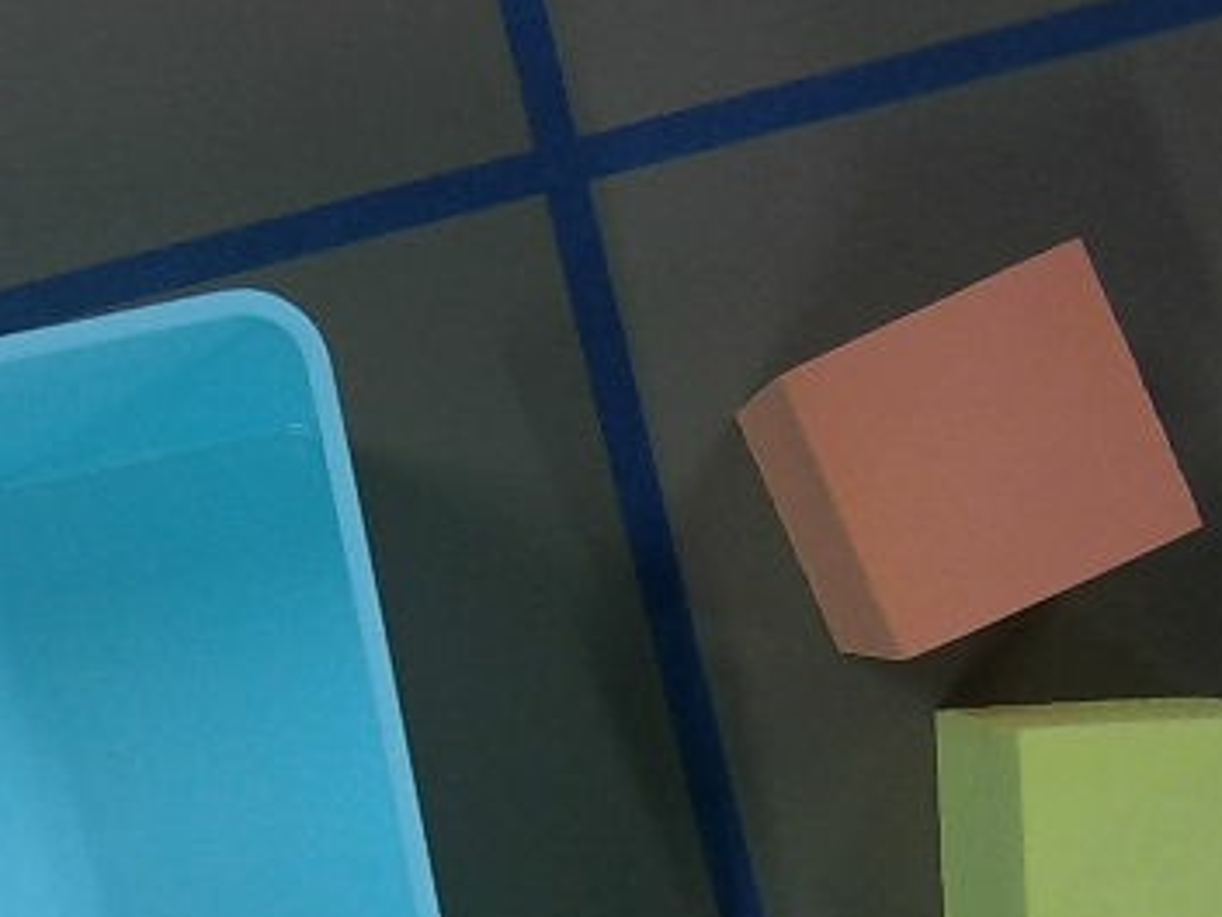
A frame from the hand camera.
1. Does the orange cube seen at <963, 463> surpass 20 cm in width?
no
